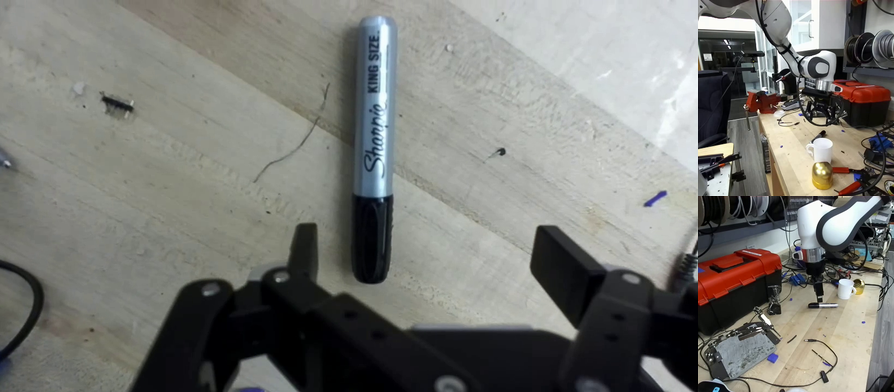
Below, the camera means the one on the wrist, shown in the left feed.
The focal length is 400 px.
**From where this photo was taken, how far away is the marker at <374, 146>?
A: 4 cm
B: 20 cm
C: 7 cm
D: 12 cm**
B: 20 cm

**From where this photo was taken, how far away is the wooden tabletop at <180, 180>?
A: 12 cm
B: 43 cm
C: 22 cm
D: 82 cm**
C: 22 cm

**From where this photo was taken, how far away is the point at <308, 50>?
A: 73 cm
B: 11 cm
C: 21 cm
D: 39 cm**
C: 21 cm

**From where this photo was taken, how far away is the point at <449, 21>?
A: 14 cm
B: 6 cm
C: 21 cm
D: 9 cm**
C: 21 cm

